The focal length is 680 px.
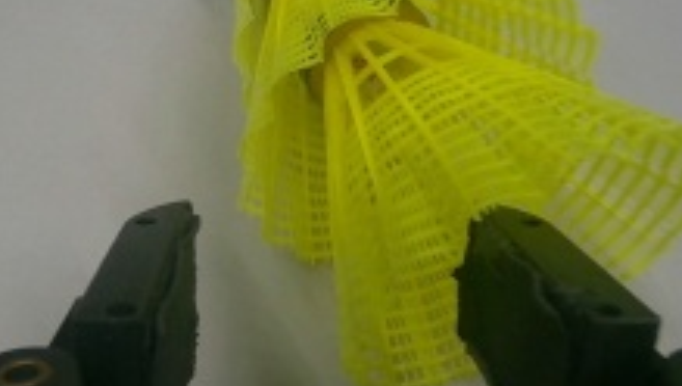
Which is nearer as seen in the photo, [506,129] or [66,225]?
[506,129]

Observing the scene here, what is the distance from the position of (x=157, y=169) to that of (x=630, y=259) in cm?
9.8

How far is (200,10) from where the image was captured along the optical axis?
170 mm

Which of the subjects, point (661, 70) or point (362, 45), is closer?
point (362, 45)

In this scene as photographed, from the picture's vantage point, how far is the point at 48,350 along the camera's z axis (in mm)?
67

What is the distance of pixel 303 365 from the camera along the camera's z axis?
124 mm

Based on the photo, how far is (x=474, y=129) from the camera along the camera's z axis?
94 millimetres

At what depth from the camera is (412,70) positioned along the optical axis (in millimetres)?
95

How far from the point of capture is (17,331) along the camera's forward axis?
11.8 centimetres

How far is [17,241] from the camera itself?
0.418 feet

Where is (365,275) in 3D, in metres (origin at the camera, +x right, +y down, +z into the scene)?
(0.004, 0.014, 0.116)

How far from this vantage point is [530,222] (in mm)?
90

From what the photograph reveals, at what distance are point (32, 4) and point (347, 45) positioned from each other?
4.08 inches

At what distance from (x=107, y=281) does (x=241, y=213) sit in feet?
0.212

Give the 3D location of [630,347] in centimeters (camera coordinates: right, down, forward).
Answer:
(2.9, 1.6, 7.1)

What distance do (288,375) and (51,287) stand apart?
4.8 cm
